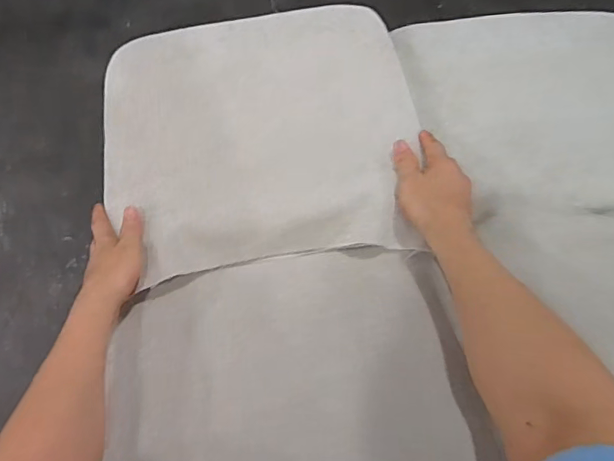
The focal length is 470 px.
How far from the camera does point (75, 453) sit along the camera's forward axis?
36.6cm

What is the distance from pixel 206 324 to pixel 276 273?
10.9 centimetres

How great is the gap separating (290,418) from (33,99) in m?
2.526

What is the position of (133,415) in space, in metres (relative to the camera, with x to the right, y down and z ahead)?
(-0.189, 0.201, 0.480)

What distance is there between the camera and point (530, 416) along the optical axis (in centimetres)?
40.8

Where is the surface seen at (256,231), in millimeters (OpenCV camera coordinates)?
(-68, 2, 601)

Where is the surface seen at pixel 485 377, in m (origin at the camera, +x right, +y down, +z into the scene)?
(0.162, 0.138, 0.460)

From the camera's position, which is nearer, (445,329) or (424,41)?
(445,329)

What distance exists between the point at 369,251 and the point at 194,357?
24.8 centimetres

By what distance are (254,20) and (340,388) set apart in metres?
0.564

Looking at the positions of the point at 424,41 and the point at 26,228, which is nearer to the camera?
the point at 424,41

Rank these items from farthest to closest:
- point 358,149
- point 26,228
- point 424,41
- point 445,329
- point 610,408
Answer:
point 26,228 → point 424,41 → point 358,149 → point 445,329 → point 610,408

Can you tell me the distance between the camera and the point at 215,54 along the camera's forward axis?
711 millimetres

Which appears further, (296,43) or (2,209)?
(2,209)

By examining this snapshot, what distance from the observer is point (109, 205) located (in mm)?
611

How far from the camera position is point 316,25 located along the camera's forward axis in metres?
0.748

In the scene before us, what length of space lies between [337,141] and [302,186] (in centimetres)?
7.4

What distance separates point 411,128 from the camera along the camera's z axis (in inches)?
26.67

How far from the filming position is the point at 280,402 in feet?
1.594

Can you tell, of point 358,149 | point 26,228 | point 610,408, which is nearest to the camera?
point 610,408

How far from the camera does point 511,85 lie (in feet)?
2.606

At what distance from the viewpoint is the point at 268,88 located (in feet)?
2.212

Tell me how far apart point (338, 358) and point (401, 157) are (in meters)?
0.262
